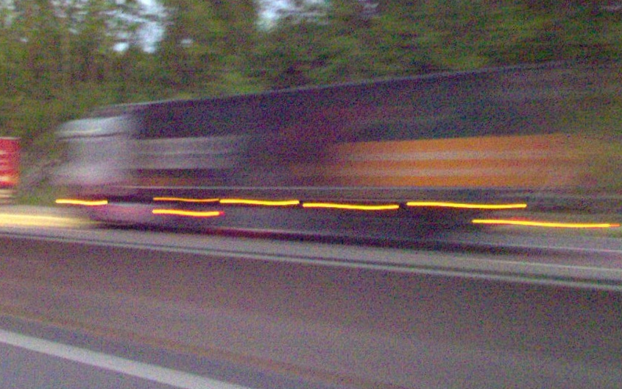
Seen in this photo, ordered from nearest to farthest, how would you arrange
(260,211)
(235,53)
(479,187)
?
(479,187)
(260,211)
(235,53)

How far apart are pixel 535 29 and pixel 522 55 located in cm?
276

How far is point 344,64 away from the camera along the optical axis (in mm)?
60800

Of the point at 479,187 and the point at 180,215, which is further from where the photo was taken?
the point at 180,215

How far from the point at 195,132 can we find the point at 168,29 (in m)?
54.5

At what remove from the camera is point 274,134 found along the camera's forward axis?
19679 millimetres

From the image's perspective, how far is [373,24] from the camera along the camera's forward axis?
74588mm

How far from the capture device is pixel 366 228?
723 inches

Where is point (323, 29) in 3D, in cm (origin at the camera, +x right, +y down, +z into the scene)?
(101, -1421, 6496)

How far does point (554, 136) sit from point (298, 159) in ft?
21.1

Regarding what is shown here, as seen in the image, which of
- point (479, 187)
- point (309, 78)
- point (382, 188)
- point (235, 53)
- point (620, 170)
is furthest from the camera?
point (235, 53)

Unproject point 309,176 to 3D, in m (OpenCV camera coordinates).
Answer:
(-0.07, -0.45, 19.15)

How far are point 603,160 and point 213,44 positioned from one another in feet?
218

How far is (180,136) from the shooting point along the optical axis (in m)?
21.7

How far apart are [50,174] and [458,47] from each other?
122 ft

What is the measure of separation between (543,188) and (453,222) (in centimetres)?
214

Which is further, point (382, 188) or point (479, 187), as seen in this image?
point (382, 188)

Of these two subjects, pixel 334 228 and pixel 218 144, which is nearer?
pixel 334 228

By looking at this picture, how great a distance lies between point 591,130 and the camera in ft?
50.6

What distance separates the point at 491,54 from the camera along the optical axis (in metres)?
58.6

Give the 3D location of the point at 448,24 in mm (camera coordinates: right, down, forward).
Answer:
(11340, -13783, 62545)

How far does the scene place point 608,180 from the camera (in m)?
15.3

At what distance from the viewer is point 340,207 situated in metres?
19.2
